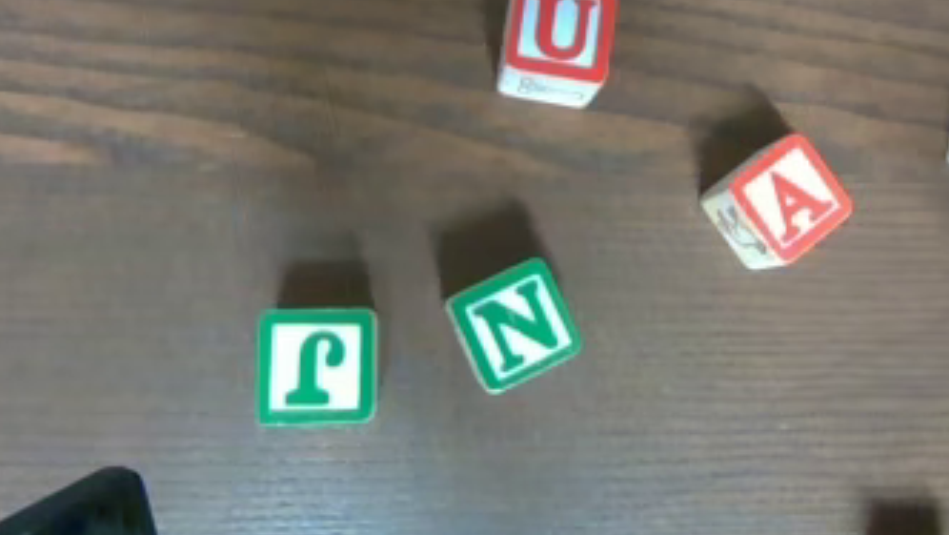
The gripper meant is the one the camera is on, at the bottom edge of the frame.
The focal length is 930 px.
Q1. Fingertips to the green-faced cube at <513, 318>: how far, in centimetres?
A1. From the end effector fingertips to the green-faced cube at <513, 318> it is 16.4 cm.

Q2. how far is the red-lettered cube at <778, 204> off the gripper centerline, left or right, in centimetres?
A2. Lining my fingers up with the red-lettered cube at <778, 204> takes a sideways move of 5.2 cm to the right.

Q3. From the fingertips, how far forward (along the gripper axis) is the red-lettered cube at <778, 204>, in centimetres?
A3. Depth-wise, along the approach, the red-lettered cube at <778, 204> lies in front of the fingers by 17.8 cm.

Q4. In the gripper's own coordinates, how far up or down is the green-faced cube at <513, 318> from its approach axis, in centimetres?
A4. The gripper's vertical error to the green-faced cube at <513, 318>, expressed in its own frame, is 7.1 cm down.

